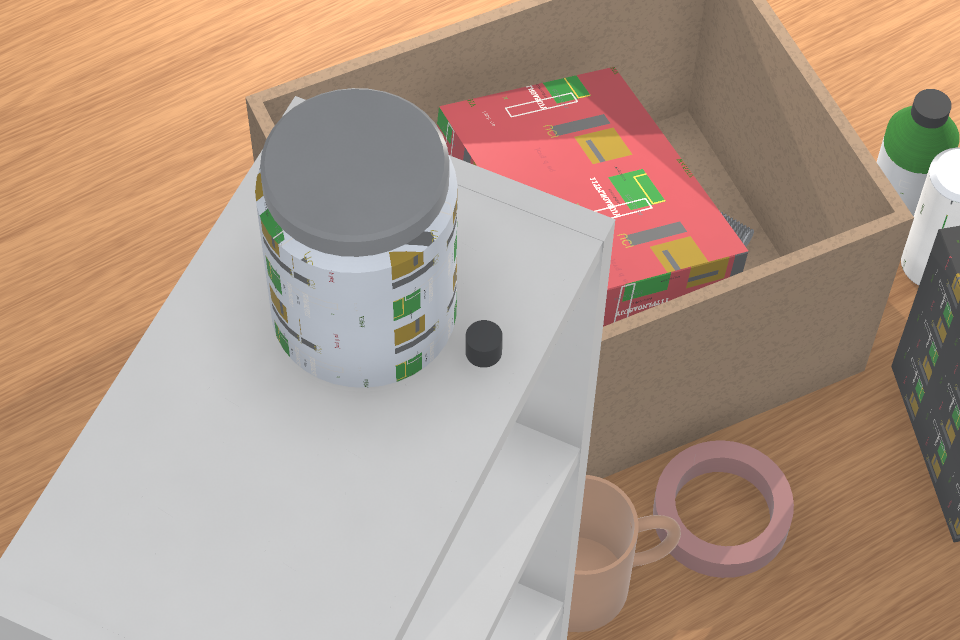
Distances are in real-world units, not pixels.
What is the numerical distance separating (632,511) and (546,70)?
38.4 centimetres

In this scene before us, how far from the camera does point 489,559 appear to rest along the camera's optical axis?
117.6 centimetres

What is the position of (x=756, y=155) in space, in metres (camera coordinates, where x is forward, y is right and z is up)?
(1.767, 0.227, 0.135)

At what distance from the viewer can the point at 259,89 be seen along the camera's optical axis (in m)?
1.888

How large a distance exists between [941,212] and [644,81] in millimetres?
277

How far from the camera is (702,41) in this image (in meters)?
1.788

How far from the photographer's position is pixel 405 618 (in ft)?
3.051

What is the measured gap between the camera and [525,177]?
1.612 meters

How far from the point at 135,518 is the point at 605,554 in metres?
0.748

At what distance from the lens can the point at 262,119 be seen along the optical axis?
1.597 metres

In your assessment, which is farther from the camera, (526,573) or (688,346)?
(688,346)

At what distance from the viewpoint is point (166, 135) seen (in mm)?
1860

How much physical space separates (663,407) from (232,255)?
0.667m

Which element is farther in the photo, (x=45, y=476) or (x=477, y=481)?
(x=45, y=476)

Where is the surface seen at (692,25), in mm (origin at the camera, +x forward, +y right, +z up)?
(1773, 175, 242)

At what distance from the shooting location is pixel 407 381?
99.2cm

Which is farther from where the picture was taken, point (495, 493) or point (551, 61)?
point (551, 61)
